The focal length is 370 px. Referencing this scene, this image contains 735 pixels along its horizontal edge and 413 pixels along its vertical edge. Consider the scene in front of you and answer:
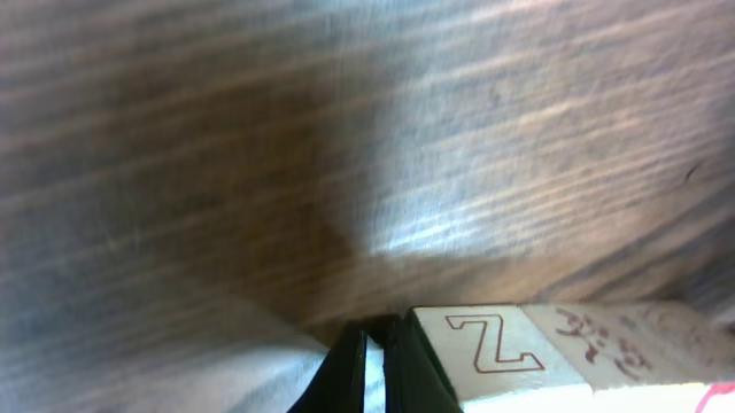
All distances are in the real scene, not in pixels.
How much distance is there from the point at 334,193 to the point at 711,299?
12.7 centimetres

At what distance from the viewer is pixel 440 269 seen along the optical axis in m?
0.093

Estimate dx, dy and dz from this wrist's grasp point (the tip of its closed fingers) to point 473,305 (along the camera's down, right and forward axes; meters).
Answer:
(-0.008, 0.029, 0.004)

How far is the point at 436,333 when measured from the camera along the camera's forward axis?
87 millimetres

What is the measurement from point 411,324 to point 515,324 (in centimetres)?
2.6

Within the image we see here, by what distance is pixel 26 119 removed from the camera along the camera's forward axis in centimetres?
6.4

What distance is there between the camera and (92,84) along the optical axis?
0.209 ft

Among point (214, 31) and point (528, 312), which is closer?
point (214, 31)

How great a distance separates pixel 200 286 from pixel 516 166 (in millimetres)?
76

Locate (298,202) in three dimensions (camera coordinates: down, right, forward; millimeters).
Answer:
(-1, -15, 79)

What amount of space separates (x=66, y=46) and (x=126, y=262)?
0.134 feet

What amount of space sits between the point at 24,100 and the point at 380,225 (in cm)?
6.9

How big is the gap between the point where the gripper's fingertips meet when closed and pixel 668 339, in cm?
8.0

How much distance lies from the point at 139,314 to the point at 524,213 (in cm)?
9.2

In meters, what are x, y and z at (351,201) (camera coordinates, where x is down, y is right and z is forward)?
(-0.001, -0.004, 0.081)

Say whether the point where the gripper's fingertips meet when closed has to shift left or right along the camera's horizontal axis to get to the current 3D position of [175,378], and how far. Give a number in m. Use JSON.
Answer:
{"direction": "left", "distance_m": 0.046}

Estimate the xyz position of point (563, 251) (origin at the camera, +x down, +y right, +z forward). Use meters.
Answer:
(0.012, 0.052, 0.098)

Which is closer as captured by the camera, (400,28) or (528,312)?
(400,28)

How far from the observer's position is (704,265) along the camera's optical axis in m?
0.112

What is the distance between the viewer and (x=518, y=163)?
0.282 feet

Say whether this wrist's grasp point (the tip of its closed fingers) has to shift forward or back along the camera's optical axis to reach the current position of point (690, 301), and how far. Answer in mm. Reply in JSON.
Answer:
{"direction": "forward", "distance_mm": 21}

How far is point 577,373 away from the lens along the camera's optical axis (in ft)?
0.261

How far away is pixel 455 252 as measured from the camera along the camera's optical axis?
0.301 ft

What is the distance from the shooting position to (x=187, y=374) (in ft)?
0.294

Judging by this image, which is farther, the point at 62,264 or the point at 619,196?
the point at 619,196
